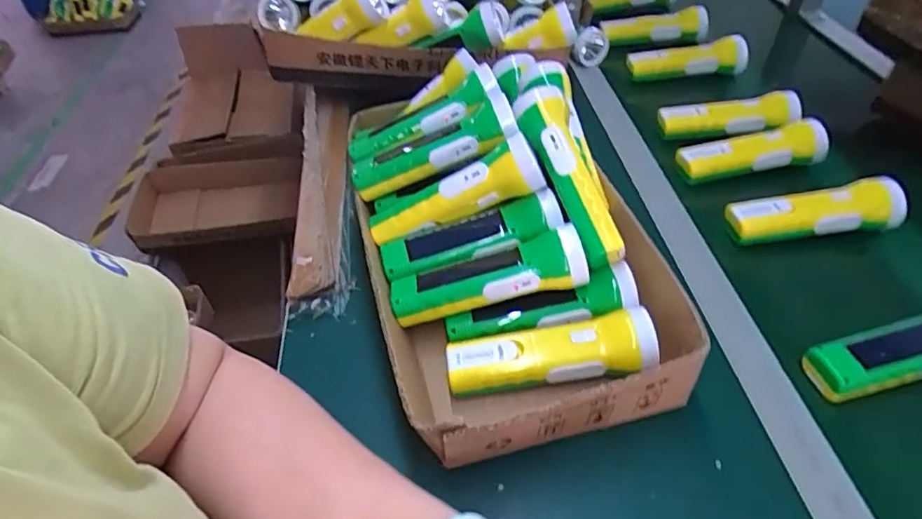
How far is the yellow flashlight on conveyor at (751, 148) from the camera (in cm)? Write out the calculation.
Edge pixels: (680, 171), (828, 136)
Real span ≈ 18.2 cm
Apparent span = √((828 − 680)² + (171 − 136)²) = 152 px
Focal length ≈ 540 px
Distance from the camera = focal length × real span / apparent span = 540 × 18.2 / 152 = 64.7 cm
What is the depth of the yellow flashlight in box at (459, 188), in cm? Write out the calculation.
Edge pixels: (372, 237), (535, 156)
Real span ≈ 16.8 cm
Apparent span = √((535 − 372)² + (237 − 156)²) = 182 px
Distance from the camera = focal length × real span / apparent span = 540 × 16.8 / 182 = 49.8 cm
